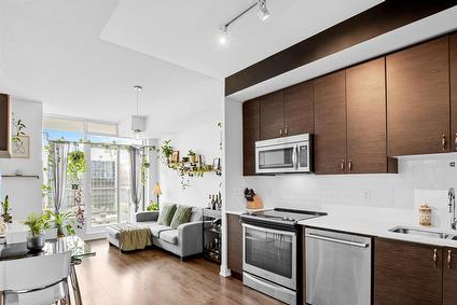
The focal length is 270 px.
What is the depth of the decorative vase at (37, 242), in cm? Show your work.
Edge pixels: (36, 234), (36, 253)
True span: about 16.4 cm
Apparent span = 253 - 234 = 19 px
Depth = focal length * true span / apparent span = 270 * 16.4 / 19 = 233.1 cm
